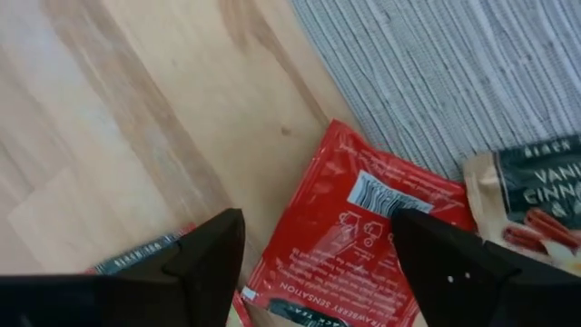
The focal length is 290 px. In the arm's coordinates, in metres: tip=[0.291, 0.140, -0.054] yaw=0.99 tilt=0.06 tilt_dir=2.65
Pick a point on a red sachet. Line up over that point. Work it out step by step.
Red sachet: at (328, 281)
Where the gripper would land: (321, 214)
Offset right in the image ≈ 0.003 m
Offset up in the image ≈ -0.022 m
Image right, in the arm's axes = (cos(yaw), sin(yaw)) = (cos(0.99), sin(0.99)) = (0.549, 0.836)
Image up, in the arm's axes = (-sin(yaw), cos(yaw)) = (-0.836, 0.549)
Move = offset right × image right + offset up × image up = 0.003 × (0.549, 0.836) + (-0.022) × (-0.836, 0.549) = (0.020, -0.010) m
New position = tip + move = (0.291, 0.140) + (0.020, -0.010) = (0.311, 0.130) m
Distance to move = √(0.020² + (-0.010)²) = 0.022 m
Already lined up (within 0.02 m)? 0.022 ≥ 0.02, so no
